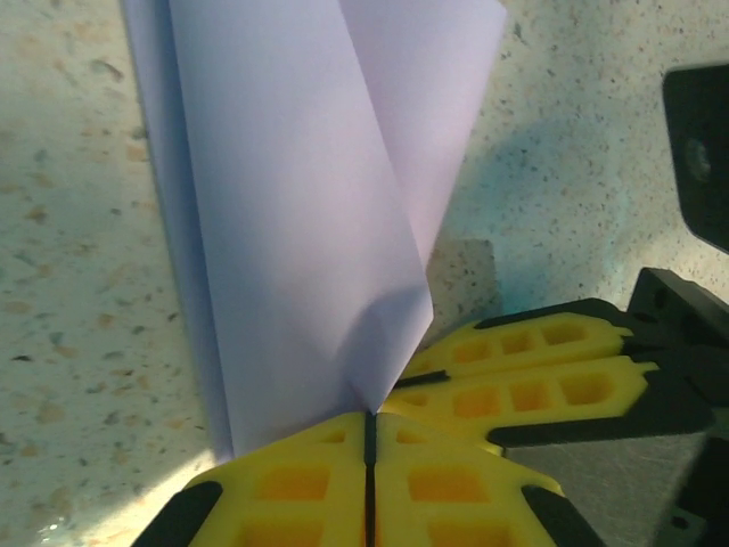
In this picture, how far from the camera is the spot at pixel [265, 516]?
Approximately 0.056m.
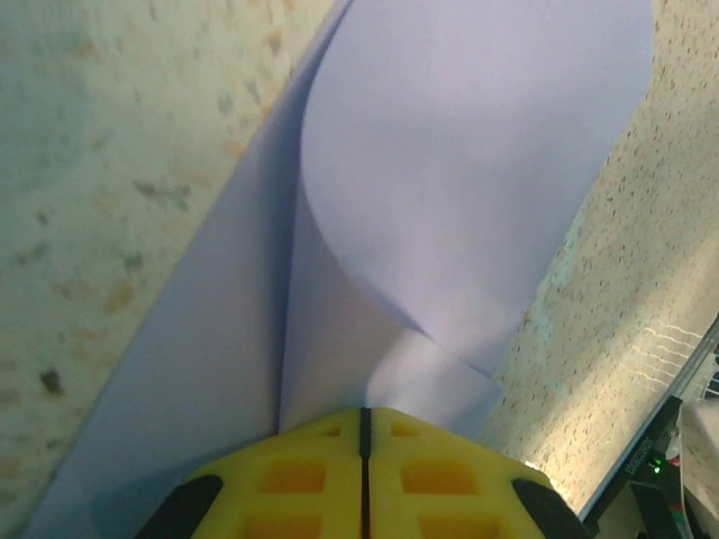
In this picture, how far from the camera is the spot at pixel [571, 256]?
Approximately 0.148m.
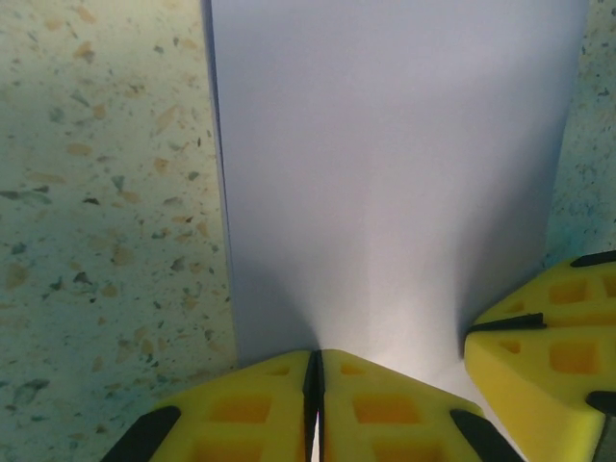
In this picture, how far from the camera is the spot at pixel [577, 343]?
Approximately 0.089m.
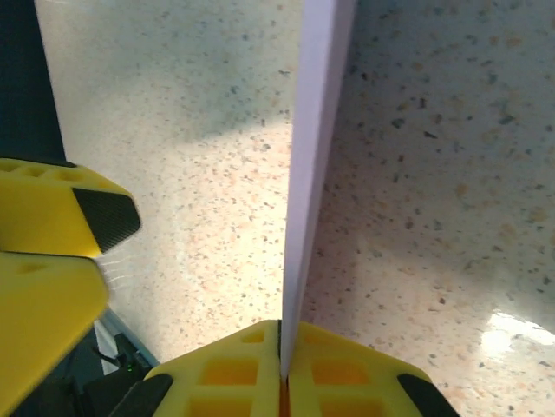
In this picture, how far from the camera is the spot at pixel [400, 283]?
Approximately 0.124m.
